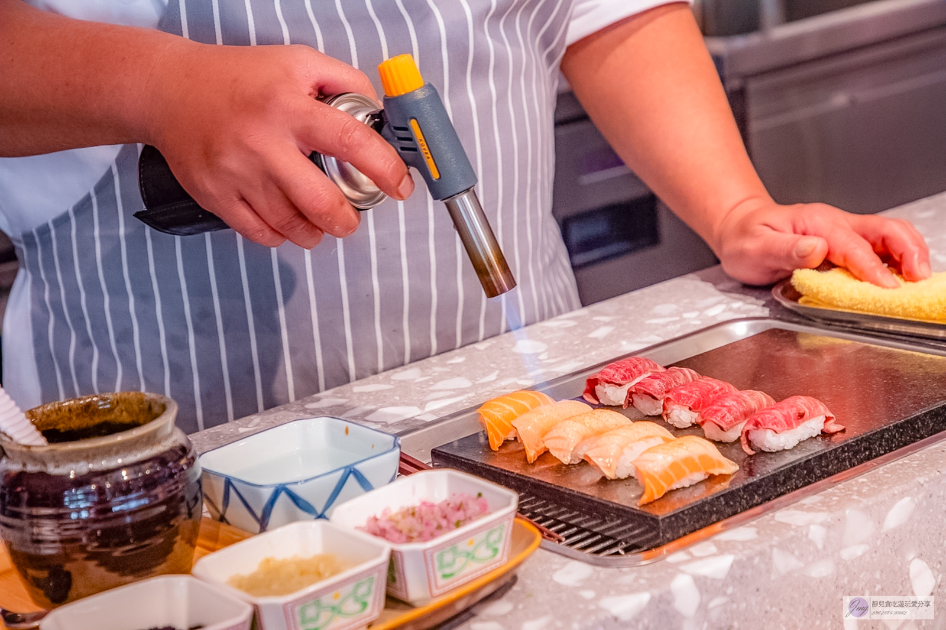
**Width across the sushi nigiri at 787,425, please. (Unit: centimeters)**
About 3.2 centimeters.

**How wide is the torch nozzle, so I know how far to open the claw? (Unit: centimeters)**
About 2.1 centimeters.

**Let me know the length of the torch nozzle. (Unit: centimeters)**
About 7.4 centimeters.

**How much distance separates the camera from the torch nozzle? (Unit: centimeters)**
About 102.5 centimeters.

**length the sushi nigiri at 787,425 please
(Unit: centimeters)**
About 6.5 centimeters.

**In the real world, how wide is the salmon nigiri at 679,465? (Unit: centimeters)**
About 3.1 centimeters.

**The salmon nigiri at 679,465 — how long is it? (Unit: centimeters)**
About 6.4 centimeters.

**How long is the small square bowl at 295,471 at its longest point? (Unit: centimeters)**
About 12.9 centimeters.

